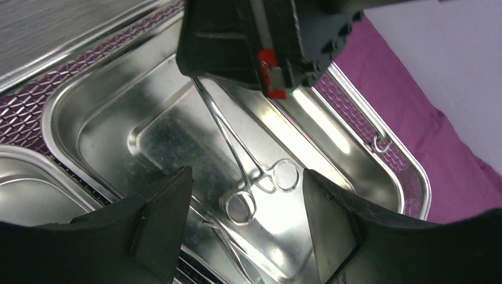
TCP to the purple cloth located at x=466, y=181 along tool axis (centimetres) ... 12
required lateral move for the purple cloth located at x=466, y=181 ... right
